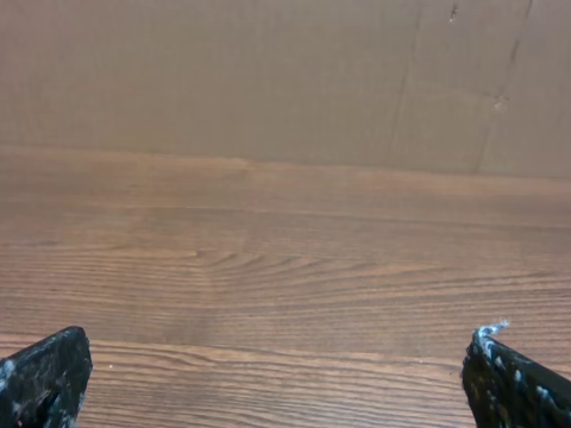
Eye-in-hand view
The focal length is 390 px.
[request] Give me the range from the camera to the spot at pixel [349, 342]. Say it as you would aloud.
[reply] Thirty-one centimetres.
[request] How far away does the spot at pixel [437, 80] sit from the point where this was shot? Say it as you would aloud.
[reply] Fifty-six centimetres.
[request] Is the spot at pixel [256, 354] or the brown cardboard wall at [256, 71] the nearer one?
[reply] The spot at pixel [256, 354].
